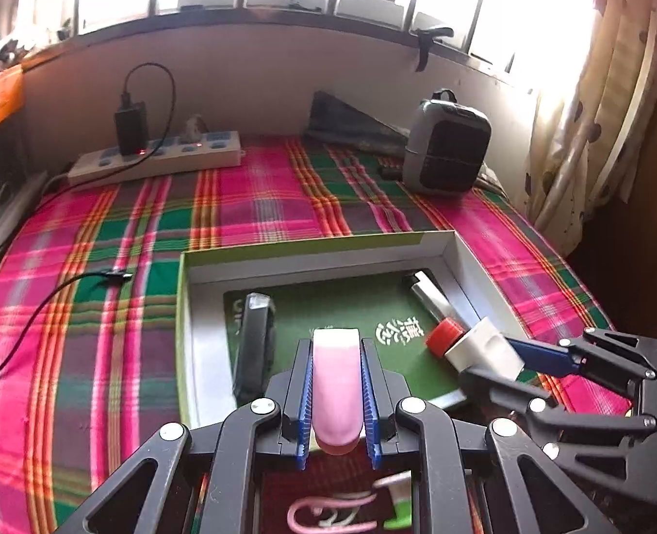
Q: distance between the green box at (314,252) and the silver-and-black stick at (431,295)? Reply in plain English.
The estimated distance from the silver-and-black stick at (431,295) to the green box at (314,252) is 102 mm.

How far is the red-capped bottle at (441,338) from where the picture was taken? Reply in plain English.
The distance between the lens and the red-capped bottle at (441,338) is 196 mm.

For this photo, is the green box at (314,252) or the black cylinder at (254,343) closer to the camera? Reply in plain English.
Between the green box at (314,252) and the black cylinder at (254,343), the one that comes first in depth is the black cylinder.

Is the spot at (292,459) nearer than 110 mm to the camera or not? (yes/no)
Yes.

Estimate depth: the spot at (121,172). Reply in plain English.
The distance between the lens and the spot at (121,172) is 309 mm.

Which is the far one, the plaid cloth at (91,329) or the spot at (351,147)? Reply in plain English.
As for the plaid cloth at (91,329) and the spot at (351,147), the farther away is the spot at (351,147).

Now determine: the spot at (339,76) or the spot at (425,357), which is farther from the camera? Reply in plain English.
Comparing how far the spot at (339,76) and the spot at (425,357) are from the camera, the farther is the spot at (339,76).

